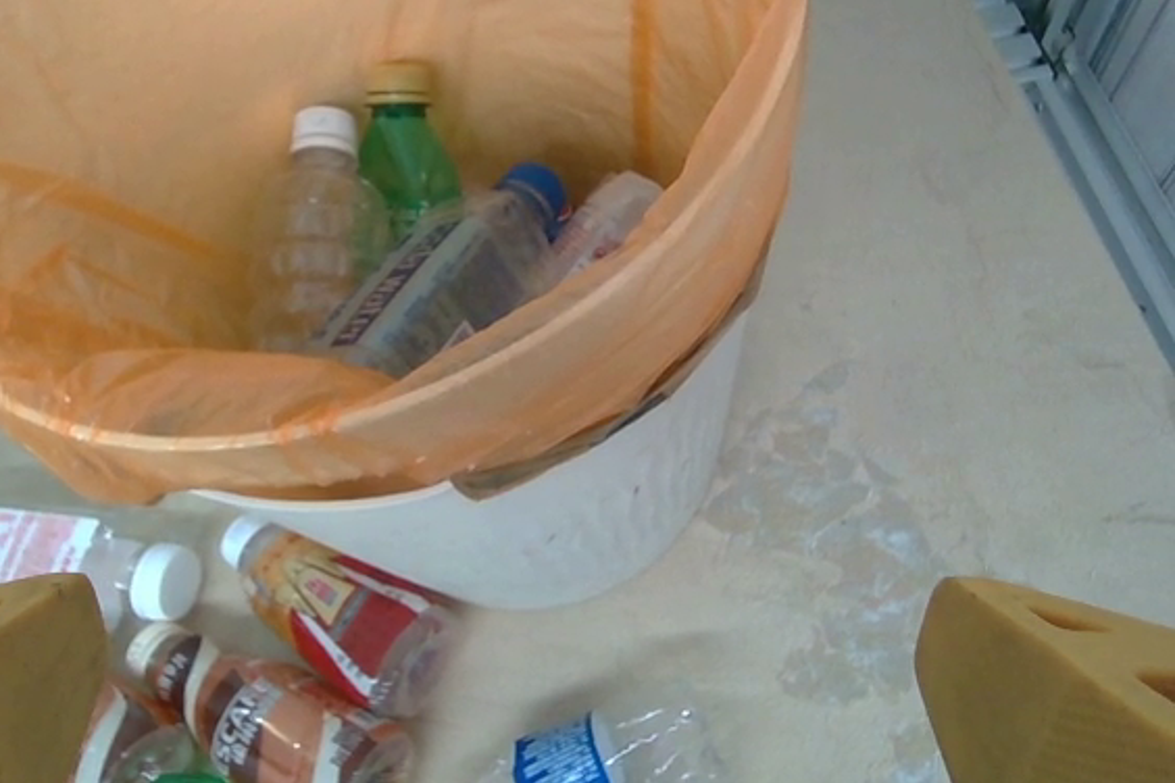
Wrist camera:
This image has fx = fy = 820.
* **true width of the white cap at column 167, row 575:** 3.7 cm.
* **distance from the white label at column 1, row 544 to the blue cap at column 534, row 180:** 36.5 cm.
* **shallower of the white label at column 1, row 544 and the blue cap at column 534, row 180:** The blue cap.
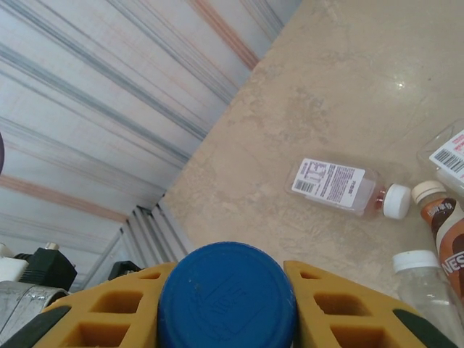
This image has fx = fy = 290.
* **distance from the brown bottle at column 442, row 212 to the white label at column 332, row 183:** 12.5 cm.
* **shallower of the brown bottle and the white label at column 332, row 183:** The brown bottle.
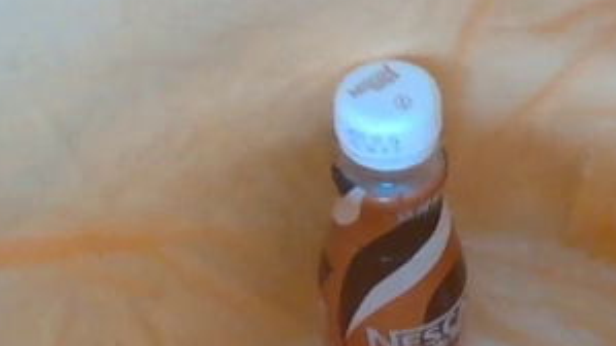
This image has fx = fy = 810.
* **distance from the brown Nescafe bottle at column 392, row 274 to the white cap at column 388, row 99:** 6.2 cm.
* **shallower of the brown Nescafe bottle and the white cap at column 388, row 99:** The white cap.
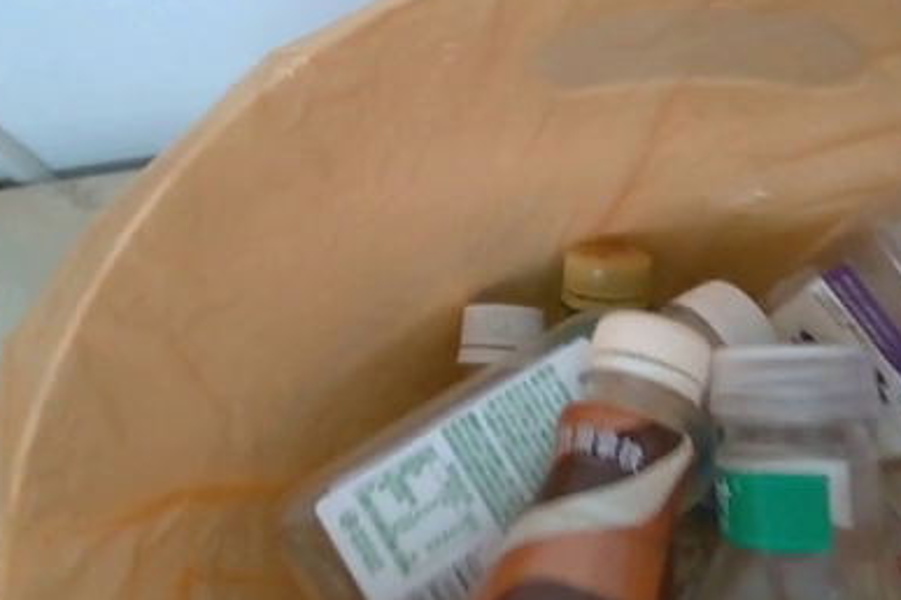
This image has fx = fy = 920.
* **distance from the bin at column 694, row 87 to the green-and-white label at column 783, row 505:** 11.6 cm.
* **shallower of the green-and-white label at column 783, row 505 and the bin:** The green-and-white label.
